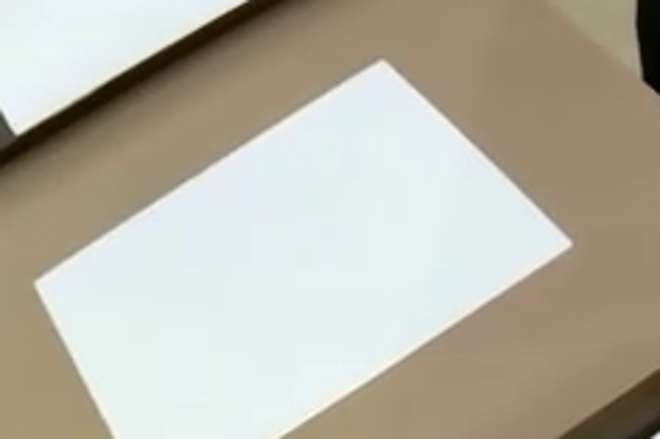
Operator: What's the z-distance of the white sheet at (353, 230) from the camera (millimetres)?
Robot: Estimated at 636 millimetres.
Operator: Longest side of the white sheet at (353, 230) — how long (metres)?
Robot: That's around 0.294 metres.
